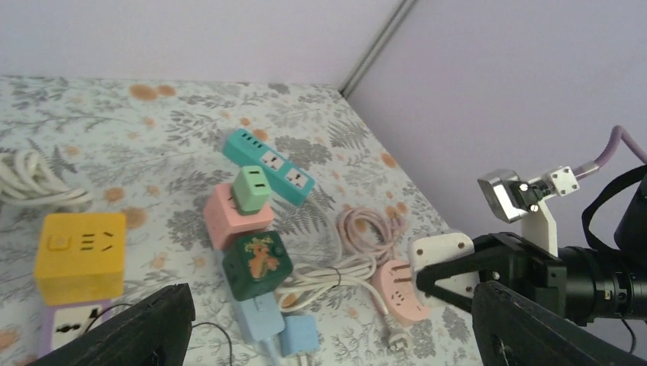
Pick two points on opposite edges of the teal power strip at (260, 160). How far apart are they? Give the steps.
Actual size: about 15.6 cm
Edge pixels: (228, 137), (307, 194)
Apparent size = sqrt((307 - 228)^2 + (194 - 137)^2) = 97 px
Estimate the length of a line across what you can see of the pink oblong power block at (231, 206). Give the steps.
Actual size: about 6.6 cm
Edge pixels: (220, 184), (245, 234)
Apparent size = sqrt((245 - 220)^2 + (234 - 184)^2) = 56 px
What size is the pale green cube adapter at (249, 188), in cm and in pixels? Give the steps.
Actual size: about 5.4 cm
Edge pixels: (242, 167), (258, 211)
Apparent size = sqrt((258 - 242)^2 + (211 - 167)^2) = 47 px
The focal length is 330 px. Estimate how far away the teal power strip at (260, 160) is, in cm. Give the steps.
Distance from the camera = focal length * actual size / apparent size = 330 * 15.6 / 97 = 53.1 cm
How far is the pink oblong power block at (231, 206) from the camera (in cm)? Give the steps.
Distance from the camera = focal length * actual size / apparent size = 330 * 6.6 / 56 = 38.9 cm
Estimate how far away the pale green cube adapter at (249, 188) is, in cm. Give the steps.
Distance from the camera = focal length * actual size / apparent size = 330 * 5.4 / 47 = 37.9 cm
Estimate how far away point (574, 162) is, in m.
0.63
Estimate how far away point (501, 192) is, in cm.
27.2
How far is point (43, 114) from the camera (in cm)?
42.7
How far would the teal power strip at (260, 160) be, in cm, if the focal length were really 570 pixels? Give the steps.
Distance from the camera = focal length * actual size / apparent size = 570 * 15.6 / 97 = 91.7 cm
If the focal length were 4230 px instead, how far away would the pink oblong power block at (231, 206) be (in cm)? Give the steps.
Distance from the camera = focal length * actual size / apparent size = 4230 * 6.6 / 56 = 498.5 cm
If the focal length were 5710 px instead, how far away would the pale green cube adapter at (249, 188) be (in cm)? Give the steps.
Distance from the camera = focal length * actual size / apparent size = 5710 * 5.4 / 47 = 656.0 cm
